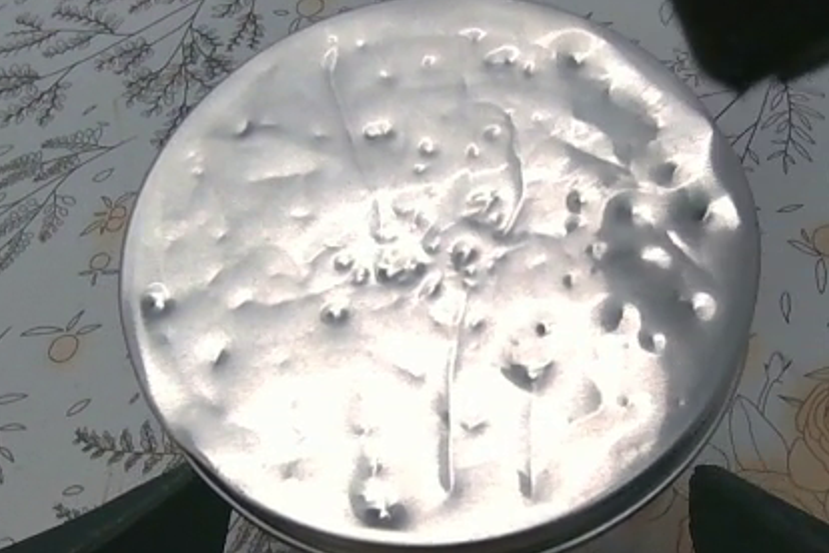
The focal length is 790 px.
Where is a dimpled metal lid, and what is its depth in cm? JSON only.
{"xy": [443, 255], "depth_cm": 10.0}
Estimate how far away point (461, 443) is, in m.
0.09
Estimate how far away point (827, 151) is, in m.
0.22
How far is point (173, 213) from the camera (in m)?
0.10
